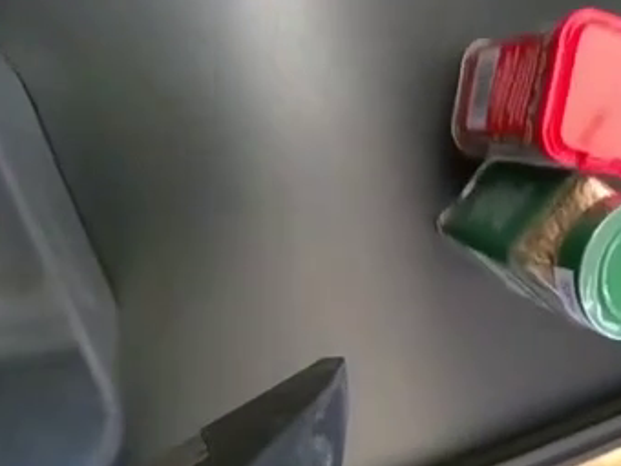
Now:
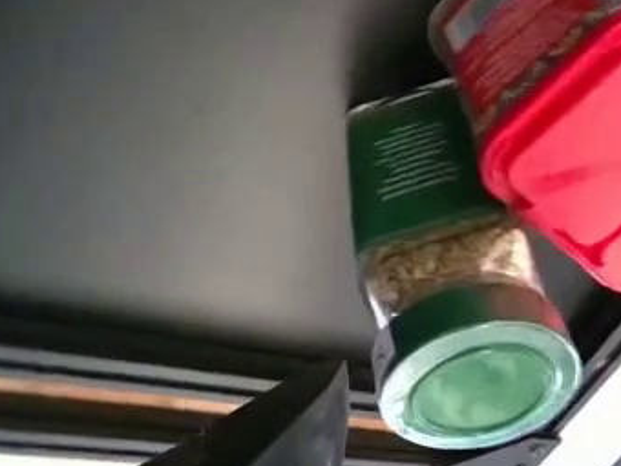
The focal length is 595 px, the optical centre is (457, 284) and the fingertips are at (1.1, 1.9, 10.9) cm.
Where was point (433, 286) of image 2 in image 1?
[565, 233]
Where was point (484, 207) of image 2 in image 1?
[561, 181]
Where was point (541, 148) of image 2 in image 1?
[569, 119]
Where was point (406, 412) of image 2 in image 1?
[604, 310]
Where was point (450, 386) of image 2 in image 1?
[619, 280]
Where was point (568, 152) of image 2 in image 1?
[585, 110]
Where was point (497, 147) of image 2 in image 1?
[547, 134]
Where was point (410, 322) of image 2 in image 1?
[565, 254]
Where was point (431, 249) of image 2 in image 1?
[549, 220]
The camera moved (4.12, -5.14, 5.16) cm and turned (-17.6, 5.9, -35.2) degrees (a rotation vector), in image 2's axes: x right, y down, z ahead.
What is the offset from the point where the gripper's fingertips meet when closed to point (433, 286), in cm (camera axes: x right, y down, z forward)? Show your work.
Match in image 1: (565, 233)
Lens distortion: small
Corrected for the turn = (565, 233) rotated by (17.6, -5.9, 35.2) degrees = (577, 111)
Shift in y = 111 - 286 = -175 px
Pixels from centre = 111 - 284 = -173 px
Depth = (focal length · move down - pixels from centre · move ahead) / shift = (595 · (-5.14) - (-173) · 5.16) / (-175) = (-3058.3 - (-892.68)) / (-175) = -2165.62 / (-175) = 12.4 cm
Right of the camera = (x - centre x) · depth / focal length = (433 - 457) · 12.4 / 595 = -0.5 cm
Down from the camera = (y - centre y) · depth / focal length = (286 - 284) · 12.4 / 595 = 0.0 cm
From the fingertips = (right, down, depth) - fingertips = (-0.5, 0.0, 12.4) - (1.1, 1.9, 10.9) = (-1.6, -1.9, 1.5) cm
Between the fingers? no
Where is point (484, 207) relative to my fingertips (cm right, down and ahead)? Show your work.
Match in image 1: (561, 181)
Lens distortion: small
Corrected for the turn = (561, 181) rotated by (17.6, -5.9, 35.2) degrees = (608, 61)
Shift in y = 61 - 207 = -146 px
Pixels from centre = 61 - 284 = -223 px
Depth = (focal length · move down - pixels from centre · move ahead) / shift = (595 · (-5.14) - (-223) · 5.16) / (-146) = (-3058.3 - (-1150.68)) / (-146) = -1907.62 / (-146) = 13.1 cm
Right of the camera = (x - centre x) · depth / focal length = (484 - 457) · 13.1 / 595 = 0.6 cm
Down from the camera = (y - centre y) · depth / focal length = (207 - 284) · 13.1 / 595 = -1.7 cm
From the fingertips = (right, down, depth) - fingertips = (0.6, -1.7, 13.1) - (1.1, 1.9, 10.9) = (-0.5, -3.6, 2.2) cm
Between the fingers? no
